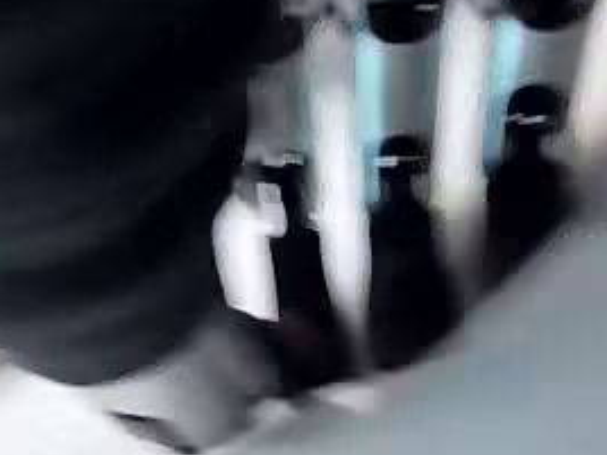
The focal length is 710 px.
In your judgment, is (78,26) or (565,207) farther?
(565,207)

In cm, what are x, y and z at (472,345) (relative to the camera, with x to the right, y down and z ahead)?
(2.7, 1.9, 11.3)

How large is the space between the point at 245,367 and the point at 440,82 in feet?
0.178

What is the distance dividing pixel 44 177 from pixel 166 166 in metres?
0.012

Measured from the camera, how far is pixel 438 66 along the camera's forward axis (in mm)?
115

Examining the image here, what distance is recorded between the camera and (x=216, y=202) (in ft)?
0.276

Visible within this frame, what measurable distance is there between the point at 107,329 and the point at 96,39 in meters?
0.035

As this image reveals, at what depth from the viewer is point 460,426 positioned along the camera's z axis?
0.101 metres

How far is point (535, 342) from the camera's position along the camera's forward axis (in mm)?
108

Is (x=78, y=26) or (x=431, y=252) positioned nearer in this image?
(x=78, y=26)

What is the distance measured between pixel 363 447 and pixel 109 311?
0.153ft

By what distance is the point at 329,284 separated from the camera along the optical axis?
12.8 centimetres

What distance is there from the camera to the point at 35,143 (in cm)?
6.6

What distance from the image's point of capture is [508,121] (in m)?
0.124

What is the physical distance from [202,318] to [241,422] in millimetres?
29

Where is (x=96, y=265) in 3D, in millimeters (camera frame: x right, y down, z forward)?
(-23, 4, 78)

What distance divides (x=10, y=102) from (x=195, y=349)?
49 mm

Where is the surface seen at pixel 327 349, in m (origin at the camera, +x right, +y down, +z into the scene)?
(0.004, 0.021, 0.122)

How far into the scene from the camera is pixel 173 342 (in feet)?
0.314

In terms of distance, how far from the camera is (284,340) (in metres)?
0.124
